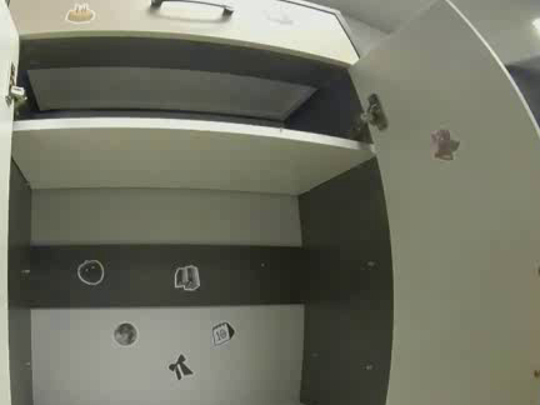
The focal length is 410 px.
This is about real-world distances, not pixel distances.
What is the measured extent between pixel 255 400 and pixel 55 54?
28.53 inches

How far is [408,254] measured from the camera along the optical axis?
49.2 centimetres

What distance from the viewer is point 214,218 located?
728 millimetres

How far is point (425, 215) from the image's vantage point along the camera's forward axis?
47.2 cm

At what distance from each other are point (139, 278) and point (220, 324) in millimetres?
171

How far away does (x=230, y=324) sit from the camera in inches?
26.53

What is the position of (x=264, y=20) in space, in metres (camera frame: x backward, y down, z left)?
(-0.575, -0.322, -0.028)

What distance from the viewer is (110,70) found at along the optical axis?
0.568 m

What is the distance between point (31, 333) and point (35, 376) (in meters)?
0.086

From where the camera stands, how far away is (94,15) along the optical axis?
1.545 feet

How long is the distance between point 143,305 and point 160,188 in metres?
0.235

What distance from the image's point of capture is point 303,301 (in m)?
0.739

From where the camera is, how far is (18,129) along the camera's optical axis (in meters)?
0.390

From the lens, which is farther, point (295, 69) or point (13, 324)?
point (295, 69)

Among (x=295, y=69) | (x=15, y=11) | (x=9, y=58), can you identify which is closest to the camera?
(x=9, y=58)

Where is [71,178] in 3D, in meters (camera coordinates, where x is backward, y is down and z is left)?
(-0.580, -0.054, 0.306)

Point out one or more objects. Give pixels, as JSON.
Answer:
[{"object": "dark handle", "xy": [193, 4]}]

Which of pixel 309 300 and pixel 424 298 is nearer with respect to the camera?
pixel 424 298
